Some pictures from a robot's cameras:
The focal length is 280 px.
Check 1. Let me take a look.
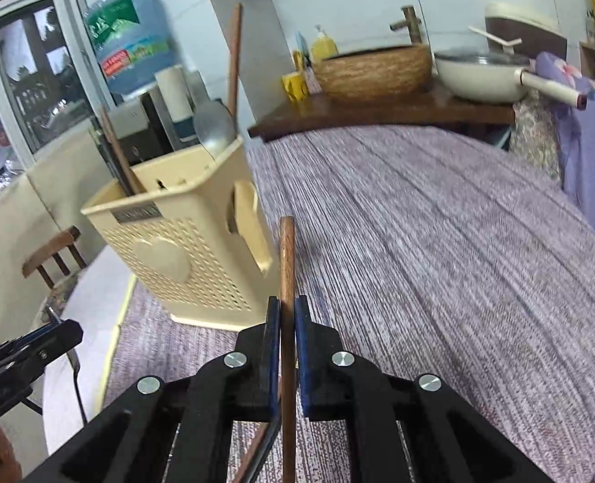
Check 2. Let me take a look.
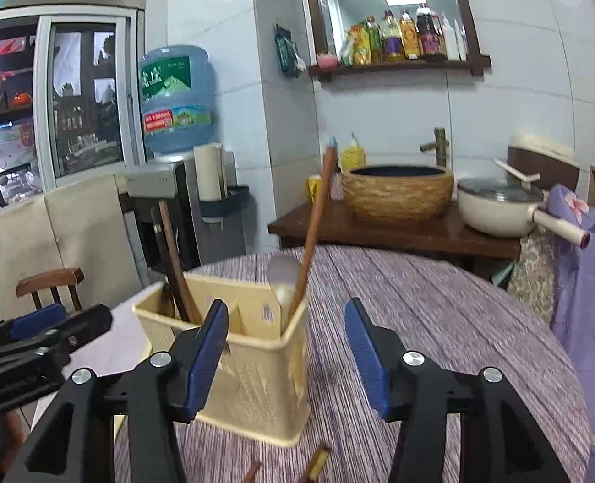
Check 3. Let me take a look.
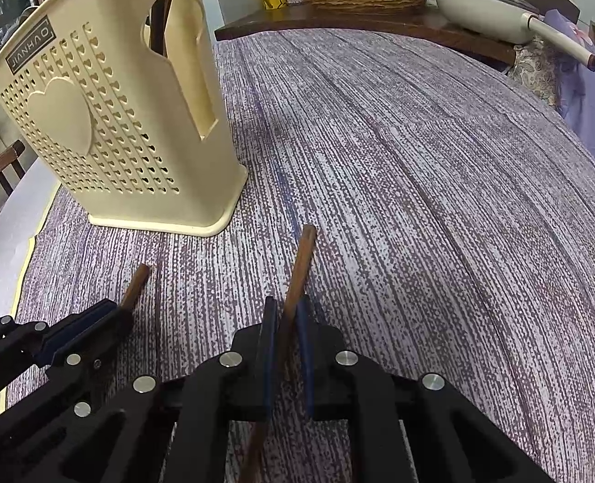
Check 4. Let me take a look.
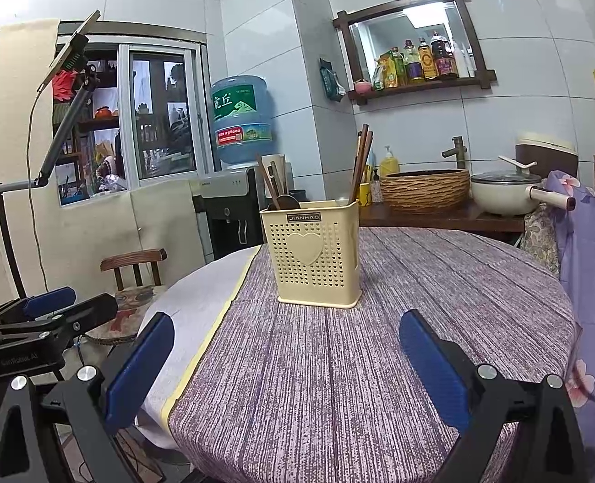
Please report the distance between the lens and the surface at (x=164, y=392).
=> 25.9 centimeters
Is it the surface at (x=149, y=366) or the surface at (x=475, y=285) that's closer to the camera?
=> the surface at (x=149, y=366)
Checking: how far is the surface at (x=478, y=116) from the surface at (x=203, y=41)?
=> 142.5 centimeters
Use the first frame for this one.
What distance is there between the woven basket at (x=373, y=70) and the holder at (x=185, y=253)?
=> 66.5 centimeters
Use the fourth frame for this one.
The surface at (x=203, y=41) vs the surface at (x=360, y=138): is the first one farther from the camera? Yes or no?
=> yes
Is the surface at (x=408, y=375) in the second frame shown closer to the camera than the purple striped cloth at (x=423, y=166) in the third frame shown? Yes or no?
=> yes
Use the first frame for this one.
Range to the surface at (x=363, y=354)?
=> 20.1 centimeters
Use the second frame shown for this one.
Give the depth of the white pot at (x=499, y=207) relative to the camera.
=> 56.7 centimeters
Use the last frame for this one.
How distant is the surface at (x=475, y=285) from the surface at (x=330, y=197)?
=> 87.2 centimeters
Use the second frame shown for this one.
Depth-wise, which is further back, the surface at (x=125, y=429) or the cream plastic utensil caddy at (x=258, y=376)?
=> the surface at (x=125, y=429)
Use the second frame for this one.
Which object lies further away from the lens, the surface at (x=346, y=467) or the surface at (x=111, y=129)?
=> the surface at (x=111, y=129)
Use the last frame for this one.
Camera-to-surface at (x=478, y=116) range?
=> 100.3 centimeters
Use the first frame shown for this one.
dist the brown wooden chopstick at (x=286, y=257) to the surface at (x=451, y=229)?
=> 21.8 centimeters
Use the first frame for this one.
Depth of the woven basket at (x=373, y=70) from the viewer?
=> 60.2 centimeters
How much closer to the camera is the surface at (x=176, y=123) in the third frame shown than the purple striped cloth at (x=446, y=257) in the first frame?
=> 14.1 centimeters
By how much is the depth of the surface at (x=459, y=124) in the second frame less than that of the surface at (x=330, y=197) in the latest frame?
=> 30.8 centimeters
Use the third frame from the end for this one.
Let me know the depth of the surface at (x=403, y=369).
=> 7.5 centimeters
